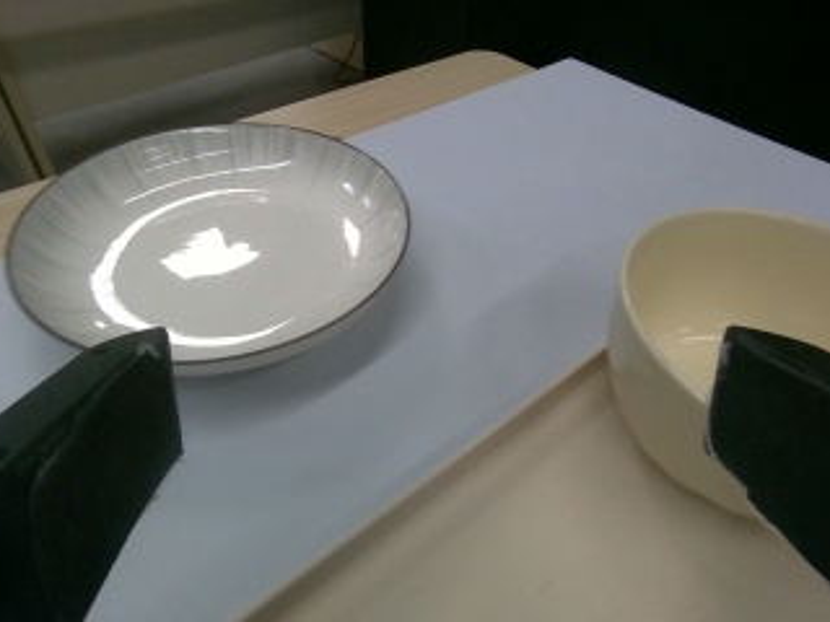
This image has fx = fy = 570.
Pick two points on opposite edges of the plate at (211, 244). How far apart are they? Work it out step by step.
Real size ≈ 17.1 cm
Edges: (9, 248), (403, 248)
Size in pixels = 403 - 9 = 394 px
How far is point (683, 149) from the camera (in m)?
0.39
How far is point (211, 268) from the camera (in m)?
0.28
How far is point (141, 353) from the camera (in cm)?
7.9
